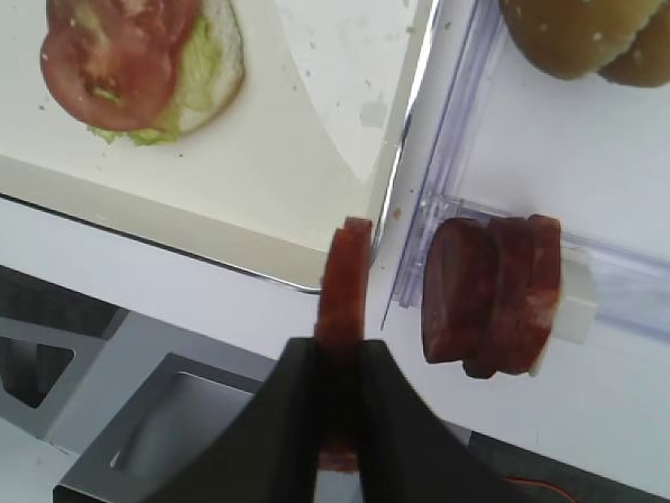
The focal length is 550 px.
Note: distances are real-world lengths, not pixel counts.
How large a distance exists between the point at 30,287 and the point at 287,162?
1.168 feet

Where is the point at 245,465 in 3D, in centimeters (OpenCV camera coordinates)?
(-1.2, 2.8, 7.3)

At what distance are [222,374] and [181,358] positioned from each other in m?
0.045

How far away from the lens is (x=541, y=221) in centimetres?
19.8

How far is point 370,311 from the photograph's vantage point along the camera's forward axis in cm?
26.9

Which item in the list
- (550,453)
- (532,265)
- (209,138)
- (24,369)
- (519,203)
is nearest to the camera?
(532,265)

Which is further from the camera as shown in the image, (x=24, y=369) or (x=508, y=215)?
(x=24, y=369)

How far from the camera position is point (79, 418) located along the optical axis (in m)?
0.486

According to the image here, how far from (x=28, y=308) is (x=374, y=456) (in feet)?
1.595

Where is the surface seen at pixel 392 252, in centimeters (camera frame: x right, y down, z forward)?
(2.7, 0.0, 25.4)

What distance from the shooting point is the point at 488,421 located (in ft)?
0.905

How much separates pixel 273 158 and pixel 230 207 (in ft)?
0.112

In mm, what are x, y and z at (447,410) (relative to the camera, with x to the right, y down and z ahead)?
(56, 80, 280)

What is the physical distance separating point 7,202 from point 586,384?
0.308m

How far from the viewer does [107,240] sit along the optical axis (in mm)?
293

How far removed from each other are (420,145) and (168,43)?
0.109 meters

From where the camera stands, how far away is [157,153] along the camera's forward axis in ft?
0.860

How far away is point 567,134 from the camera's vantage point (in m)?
0.215

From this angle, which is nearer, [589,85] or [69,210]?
[589,85]

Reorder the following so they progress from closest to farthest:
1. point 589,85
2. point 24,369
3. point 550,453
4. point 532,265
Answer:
point 532,265 < point 589,85 < point 550,453 < point 24,369

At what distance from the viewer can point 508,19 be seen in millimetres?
159

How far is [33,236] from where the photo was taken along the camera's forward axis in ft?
0.996

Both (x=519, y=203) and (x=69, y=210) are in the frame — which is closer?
(x=519, y=203)
